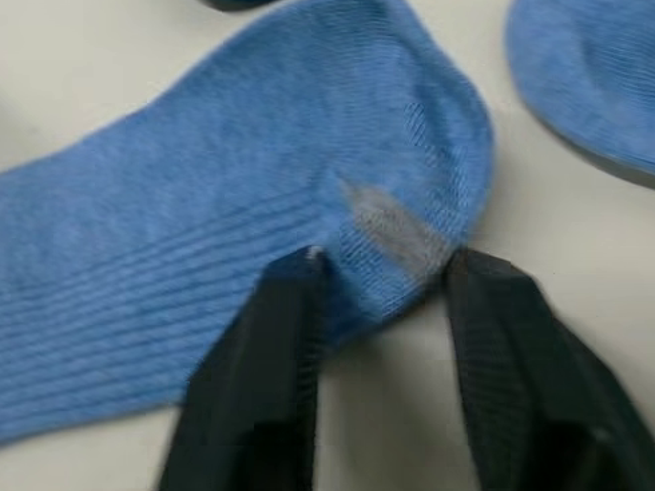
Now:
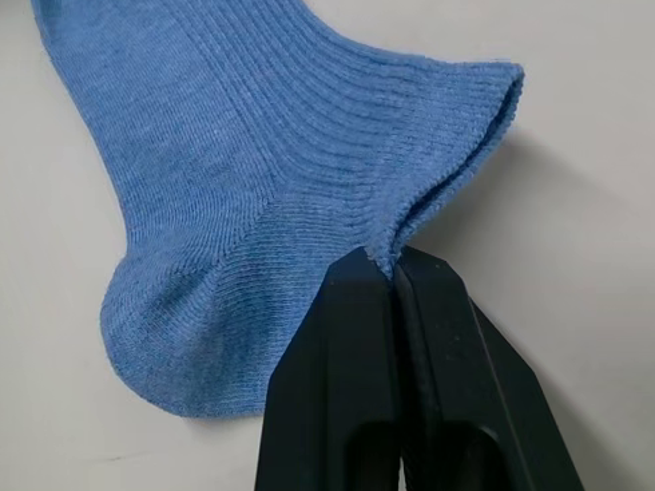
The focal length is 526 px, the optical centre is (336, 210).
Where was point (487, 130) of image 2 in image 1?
moved
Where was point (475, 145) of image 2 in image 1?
moved
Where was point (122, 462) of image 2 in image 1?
out of view
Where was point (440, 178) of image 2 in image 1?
moved
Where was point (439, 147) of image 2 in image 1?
moved
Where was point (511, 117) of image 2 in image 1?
moved
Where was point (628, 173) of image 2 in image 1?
out of view
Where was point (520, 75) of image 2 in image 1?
moved
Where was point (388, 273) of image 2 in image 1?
on the gripper
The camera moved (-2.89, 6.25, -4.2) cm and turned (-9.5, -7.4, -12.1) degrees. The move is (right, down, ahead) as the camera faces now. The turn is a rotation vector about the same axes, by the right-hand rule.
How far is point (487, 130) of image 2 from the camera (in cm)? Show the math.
In image 1: it moved, so can't triangulate
Depth ≈ 10.1 cm
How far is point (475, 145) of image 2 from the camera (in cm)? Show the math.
In image 1: it moved, so can't triangulate
Depth ≈ 9.9 cm
